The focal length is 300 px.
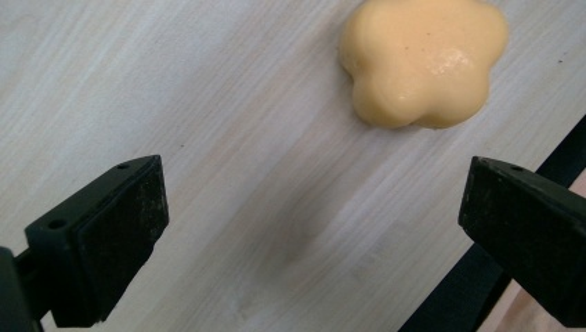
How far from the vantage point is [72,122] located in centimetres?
13.8

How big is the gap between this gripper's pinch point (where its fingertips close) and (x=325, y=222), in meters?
0.047

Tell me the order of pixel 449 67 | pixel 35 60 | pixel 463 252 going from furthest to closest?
pixel 463 252
pixel 35 60
pixel 449 67

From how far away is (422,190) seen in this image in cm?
15.2

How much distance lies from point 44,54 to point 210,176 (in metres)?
0.092

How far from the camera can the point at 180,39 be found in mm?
139

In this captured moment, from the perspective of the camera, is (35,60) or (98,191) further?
(35,60)

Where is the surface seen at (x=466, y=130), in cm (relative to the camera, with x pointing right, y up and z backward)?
(8.8, 1.8, -15.2)

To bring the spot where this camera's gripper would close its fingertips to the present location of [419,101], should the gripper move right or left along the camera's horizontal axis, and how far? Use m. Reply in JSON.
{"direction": "right", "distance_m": 0.038}

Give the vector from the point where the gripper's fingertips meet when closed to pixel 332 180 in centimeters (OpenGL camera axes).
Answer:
(1.0, -0.5, -3.7)

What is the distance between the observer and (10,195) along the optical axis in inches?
5.43

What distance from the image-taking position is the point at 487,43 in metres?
0.114

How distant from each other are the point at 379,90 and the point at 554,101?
0.110 m

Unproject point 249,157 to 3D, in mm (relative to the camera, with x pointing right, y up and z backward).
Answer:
(-21, 4, -145)

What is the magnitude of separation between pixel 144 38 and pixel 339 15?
0.092m

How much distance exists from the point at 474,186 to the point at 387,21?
0.219ft

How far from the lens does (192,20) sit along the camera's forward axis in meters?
0.139

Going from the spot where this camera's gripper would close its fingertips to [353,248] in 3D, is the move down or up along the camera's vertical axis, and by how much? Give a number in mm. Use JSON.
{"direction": "down", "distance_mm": 40}

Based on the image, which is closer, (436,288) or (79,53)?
(79,53)

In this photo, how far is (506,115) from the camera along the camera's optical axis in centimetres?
15.3

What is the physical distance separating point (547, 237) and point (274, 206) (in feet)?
0.345

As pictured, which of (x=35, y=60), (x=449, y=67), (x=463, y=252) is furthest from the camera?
(x=463, y=252)

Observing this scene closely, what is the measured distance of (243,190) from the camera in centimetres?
14.6

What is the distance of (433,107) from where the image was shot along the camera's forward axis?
0.381 ft

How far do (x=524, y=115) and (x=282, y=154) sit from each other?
126mm

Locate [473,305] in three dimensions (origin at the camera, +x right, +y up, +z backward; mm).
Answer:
(97, -75, -160)
